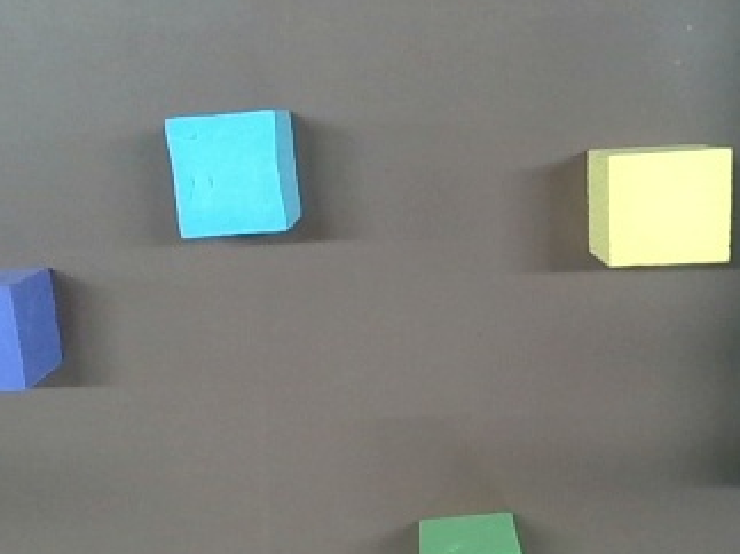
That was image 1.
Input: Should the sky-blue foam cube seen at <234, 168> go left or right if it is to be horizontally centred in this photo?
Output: right
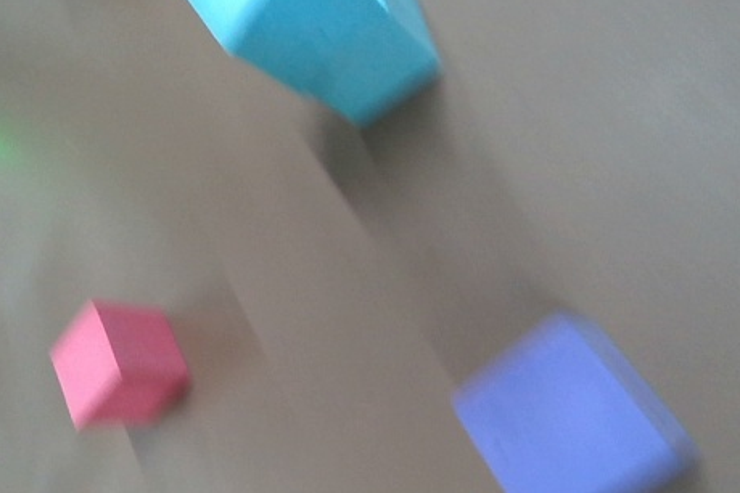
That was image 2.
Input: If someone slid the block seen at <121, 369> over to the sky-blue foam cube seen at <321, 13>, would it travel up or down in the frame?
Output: up
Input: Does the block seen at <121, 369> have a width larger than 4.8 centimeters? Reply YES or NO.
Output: YES
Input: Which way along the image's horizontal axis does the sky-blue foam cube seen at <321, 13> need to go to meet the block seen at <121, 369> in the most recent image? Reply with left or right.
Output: left
